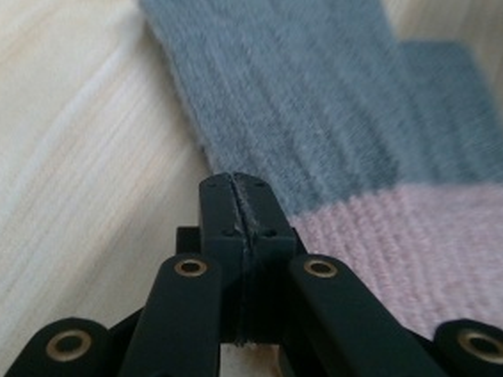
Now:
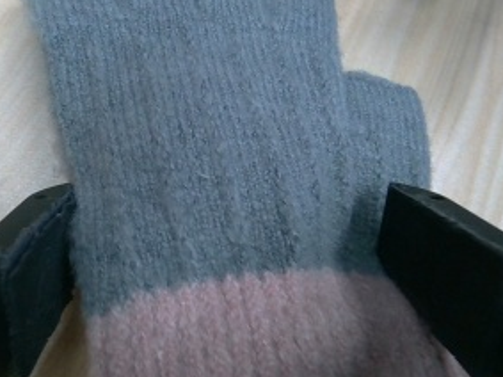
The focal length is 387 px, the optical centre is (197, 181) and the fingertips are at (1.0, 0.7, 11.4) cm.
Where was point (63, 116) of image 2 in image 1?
[195, 102]
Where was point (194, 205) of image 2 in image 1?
[316, 153]
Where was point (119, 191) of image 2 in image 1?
[258, 151]
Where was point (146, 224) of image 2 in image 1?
[285, 171]
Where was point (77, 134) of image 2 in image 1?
[209, 114]
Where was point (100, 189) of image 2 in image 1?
[239, 152]
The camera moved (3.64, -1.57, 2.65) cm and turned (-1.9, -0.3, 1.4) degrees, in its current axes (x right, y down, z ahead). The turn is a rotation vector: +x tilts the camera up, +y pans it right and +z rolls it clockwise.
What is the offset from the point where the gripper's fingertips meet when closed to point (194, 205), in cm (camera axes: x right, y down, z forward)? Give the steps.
In image 1: (316, 153)
Lens distortion: small
Without the rotation = (316, 153) rotated by (1.9, 0.3, -1.4) degrees = (318, 137)
Shift in x = 318 - 194 = 124 px
Pixels from centre = 318 - 197 = 121 px
Depth = (focal length × move right - pixels from centre × move ahead) / shift = (387 × 3.64 - 121 × 2.65) / 124 = (1408.68 - 320.65) / 124 = 1088.03 / 124 = 8.8 cm
Right of the camera = (x - centre x) × depth / focal length = (194 - 197) × 8.8 / 387 = -0.1 cm
Down from the camera = (y - centre y) × depth / focal length = (205 - 181) × 8.8 / 387 = 0.5 cm
From the fingertips = (right, down, depth) - fingertips = (-0.1, 0.5, 8.8) - (1.0, 0.7, 11.4) = (-1.1, -0.2, -2.6) cm
Between the fingers? yes
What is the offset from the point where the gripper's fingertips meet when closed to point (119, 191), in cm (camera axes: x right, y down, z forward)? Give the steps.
In image 1: (258, 151)
Lens distortion: small
Without the rotation = (258, 151) rotated by (1.9, 0.3, -1.4) degrees = (259, 137)
Shift in x = 259 - 119 = 140 px
Pixels from centre = 259 - 197 = 62 px
Depth = (focal length × move right - pixels from centre × move ahead) / shift = (387 × 3.64 - 62 × 2.65) / 140 = (1408.68 - 164.3) / 140 = 1244.38 / 140 = 8.9 cm
Right of the camera = (x - centre x) × depth / focal length = (119 - 197) × 8.9 / 387 = -1.8 cm
Down from the camera = (y - centre y) × depth / focal length = (191 - 181) × 8.9 / 387 = 0.2 cm
From the fingertips = (right, down, depth) - fingertips = (-1.8, 0.2, 8.9) - (1.0, 0.7, 11.4) = (-2.8, -0.5, -2.5) cm
Between the fingers? maybe
